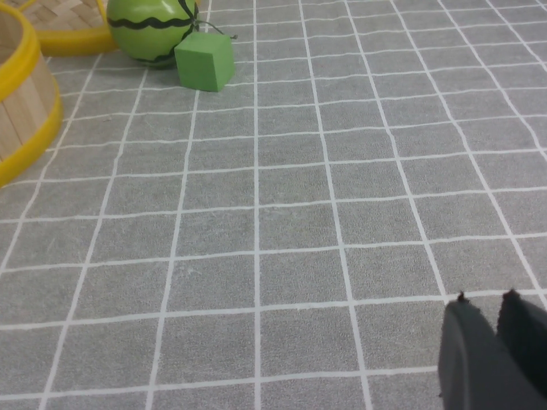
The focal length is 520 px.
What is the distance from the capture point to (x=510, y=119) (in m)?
0.376

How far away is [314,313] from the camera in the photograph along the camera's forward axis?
0.262m

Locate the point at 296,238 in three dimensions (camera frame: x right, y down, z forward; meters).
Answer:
(0.013, 0.020, 0.302)

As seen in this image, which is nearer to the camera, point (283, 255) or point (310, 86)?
point (283, 255)

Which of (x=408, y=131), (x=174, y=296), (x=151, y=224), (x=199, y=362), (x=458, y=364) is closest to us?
(x=458, y=364)

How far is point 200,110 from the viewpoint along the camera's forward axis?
0.411 meters

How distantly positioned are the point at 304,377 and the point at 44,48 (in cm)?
41.4

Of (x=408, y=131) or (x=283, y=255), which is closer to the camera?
(x=283, y=255)

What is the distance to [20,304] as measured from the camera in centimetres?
27.9

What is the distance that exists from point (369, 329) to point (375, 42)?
312 mm

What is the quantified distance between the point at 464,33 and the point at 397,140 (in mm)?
183

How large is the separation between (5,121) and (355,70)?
10.70 inches

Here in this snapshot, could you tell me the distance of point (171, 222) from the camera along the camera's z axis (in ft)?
1.045

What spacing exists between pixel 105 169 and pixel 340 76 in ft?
0.677

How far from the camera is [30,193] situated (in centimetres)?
34.8

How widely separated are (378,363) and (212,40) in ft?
0.974

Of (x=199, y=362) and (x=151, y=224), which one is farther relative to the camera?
(x=151, y=224)

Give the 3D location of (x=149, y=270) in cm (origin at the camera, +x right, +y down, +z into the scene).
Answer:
(-7.0, 3.7, 29.1)

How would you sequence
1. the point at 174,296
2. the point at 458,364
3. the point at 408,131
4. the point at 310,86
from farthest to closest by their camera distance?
the point at 310,86
the point at 408,131
the point at 174,296
the point at 458,364

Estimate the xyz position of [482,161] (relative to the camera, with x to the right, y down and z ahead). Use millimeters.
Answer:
(139, -29, 343)

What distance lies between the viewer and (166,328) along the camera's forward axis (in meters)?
0.261

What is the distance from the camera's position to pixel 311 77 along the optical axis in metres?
0.439

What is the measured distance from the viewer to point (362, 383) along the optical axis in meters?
0.232
